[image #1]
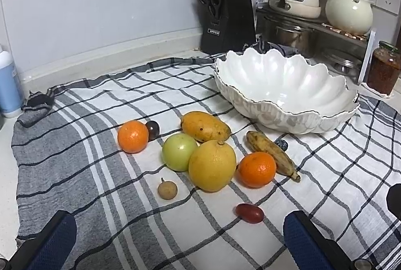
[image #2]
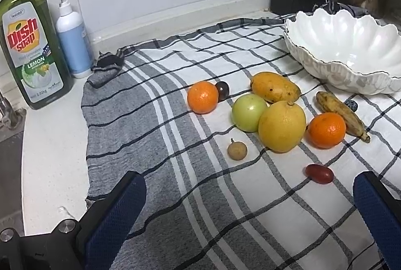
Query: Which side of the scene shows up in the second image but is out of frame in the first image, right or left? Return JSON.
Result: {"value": "left"}
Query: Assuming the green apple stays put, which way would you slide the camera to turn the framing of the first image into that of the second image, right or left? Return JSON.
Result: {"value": "left"}
